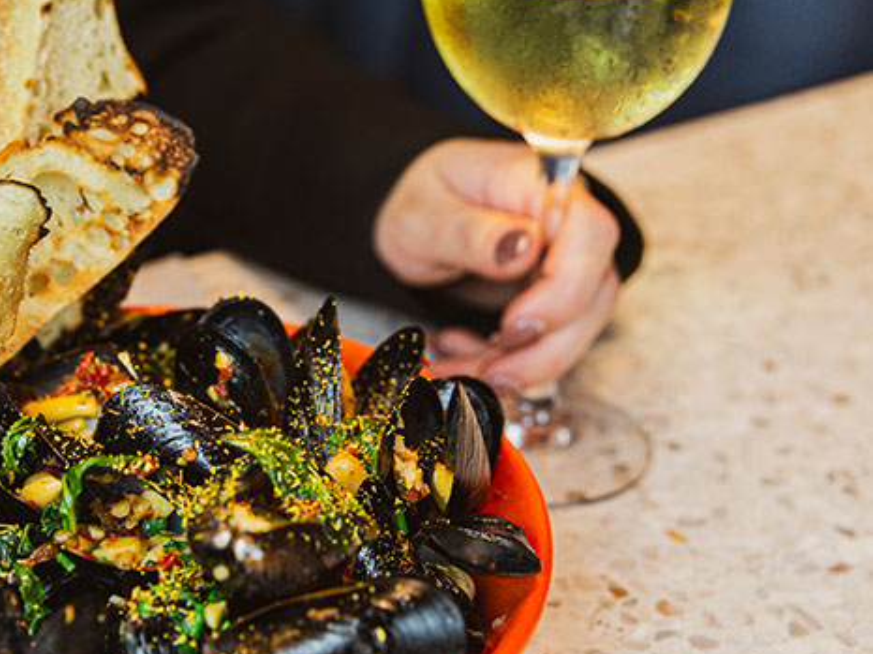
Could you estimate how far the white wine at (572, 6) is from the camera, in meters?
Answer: About 0.531 meters from the camera.
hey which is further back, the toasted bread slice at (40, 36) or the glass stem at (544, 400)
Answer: Probably the glass stem.
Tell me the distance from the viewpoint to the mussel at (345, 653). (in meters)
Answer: 0.389 meters from the camera.
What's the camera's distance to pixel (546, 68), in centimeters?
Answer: Its depth is about 54.9 centimeters.
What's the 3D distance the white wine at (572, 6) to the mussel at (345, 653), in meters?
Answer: Roughly 0.219 meters in a straight line.
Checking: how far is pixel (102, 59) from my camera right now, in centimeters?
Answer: About 52.9 centimeters.
